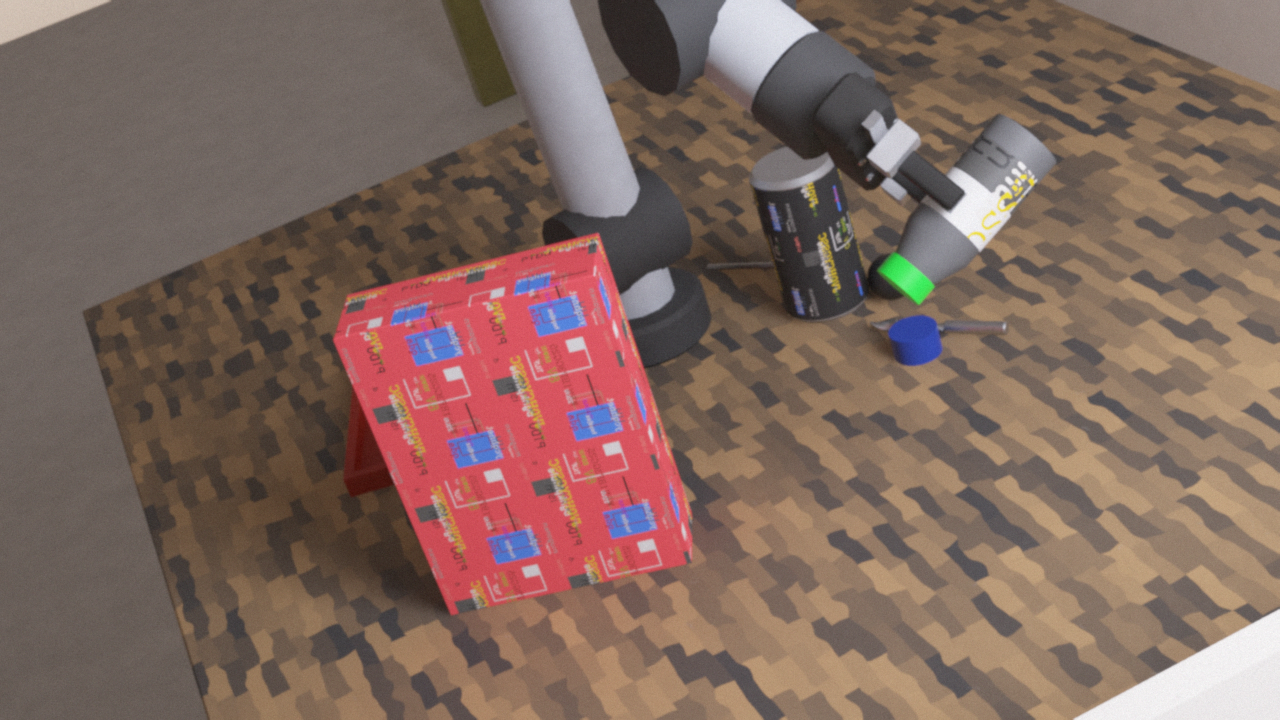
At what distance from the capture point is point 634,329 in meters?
1.414

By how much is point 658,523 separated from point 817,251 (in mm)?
289

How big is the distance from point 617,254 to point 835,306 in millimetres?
168

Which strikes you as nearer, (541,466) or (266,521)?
(541,466)

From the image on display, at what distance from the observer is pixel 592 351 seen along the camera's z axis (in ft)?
3.688

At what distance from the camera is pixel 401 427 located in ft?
3.790

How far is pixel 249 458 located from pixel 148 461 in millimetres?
101

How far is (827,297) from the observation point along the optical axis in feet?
4.585

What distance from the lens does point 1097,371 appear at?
1259 millimetres

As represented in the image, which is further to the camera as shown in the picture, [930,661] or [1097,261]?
[1097,261]

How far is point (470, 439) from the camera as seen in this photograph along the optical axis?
1159 mm

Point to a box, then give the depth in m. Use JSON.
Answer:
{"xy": [518, 425], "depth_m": 1.153}

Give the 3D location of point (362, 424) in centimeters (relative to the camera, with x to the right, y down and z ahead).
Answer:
(-21.7, 5.0, 146.5)

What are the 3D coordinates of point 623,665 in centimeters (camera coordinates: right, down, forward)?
(-1.0, 18.6, 113.8)

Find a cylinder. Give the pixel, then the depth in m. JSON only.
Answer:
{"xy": [915, 340], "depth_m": 1.317}

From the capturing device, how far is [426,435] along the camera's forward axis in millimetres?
1158

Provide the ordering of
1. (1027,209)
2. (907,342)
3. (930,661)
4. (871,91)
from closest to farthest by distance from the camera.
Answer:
(871,91), (930,661), (907,342), (1027,209)

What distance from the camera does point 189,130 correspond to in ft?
14.235

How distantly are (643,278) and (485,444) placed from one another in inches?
11.62
